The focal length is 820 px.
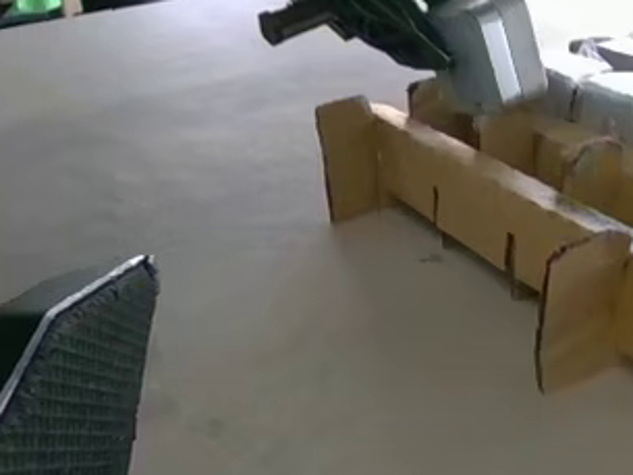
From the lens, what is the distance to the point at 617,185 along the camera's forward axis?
28.3 cm

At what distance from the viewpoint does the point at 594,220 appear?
0.823 feet

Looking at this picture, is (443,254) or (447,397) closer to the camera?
(447,397)

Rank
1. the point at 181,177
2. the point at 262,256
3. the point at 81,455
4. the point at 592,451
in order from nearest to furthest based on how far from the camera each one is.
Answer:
the point at 81,455, the point at 592,451, the point at 262,256, the point at 181,177

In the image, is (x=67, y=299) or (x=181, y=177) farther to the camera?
(x=181, y=177)

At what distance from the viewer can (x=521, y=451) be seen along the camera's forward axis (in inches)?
8.45

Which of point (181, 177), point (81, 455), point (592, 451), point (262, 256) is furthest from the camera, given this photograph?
point (181, 177)

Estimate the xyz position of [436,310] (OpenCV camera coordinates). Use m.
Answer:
(0.042, 0.025, 0.282)

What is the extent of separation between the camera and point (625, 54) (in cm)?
35.2

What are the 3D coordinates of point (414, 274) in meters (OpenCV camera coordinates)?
(0.037, 0.014, 0.304)

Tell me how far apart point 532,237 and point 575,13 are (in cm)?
39.2

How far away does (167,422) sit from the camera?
0.247m

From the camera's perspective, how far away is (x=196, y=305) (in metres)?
0.303

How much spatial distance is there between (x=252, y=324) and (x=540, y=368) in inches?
4.07

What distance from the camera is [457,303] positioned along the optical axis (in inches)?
11.13

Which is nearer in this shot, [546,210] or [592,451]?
[592,451]

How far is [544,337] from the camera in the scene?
22.9cm

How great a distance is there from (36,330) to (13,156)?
0.409 meters

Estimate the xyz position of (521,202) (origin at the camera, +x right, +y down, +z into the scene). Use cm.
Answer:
(6.9, -1.2, 27.2)

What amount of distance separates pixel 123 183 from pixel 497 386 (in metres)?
0.231

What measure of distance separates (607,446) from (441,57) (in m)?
0.167

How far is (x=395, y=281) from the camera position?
302 mm
